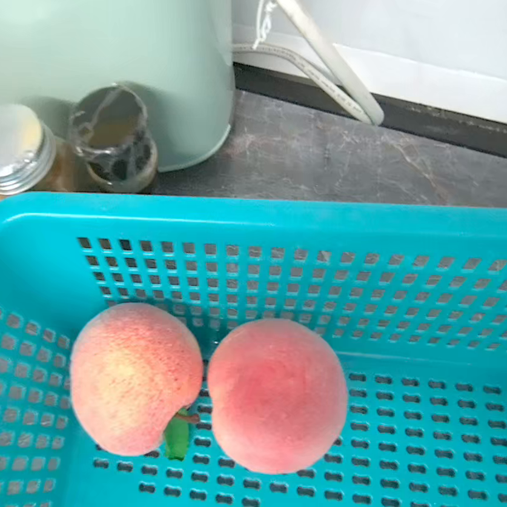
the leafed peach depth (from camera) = 193 mm
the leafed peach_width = 63 mm
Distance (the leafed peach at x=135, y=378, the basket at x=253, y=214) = 90 mm
